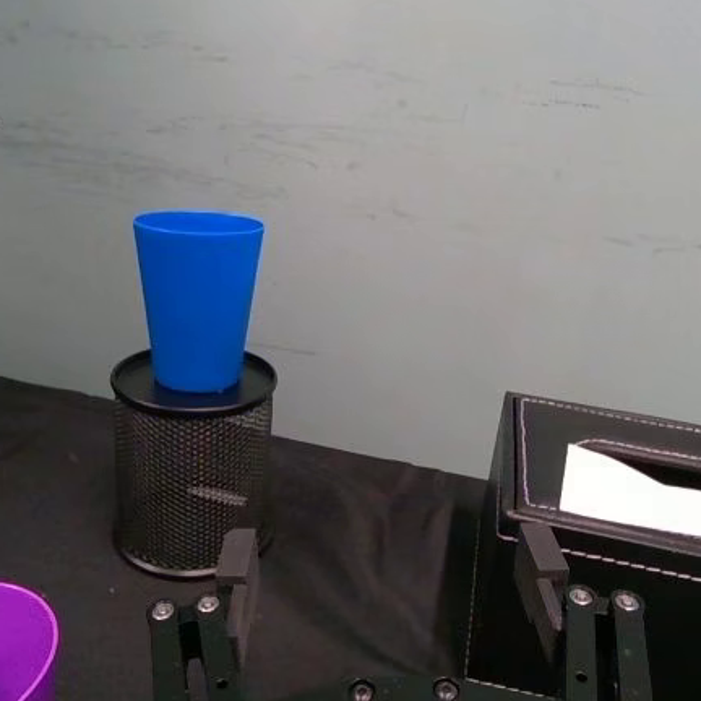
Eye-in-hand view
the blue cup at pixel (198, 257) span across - 2 in.
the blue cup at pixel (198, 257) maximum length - 4 in.
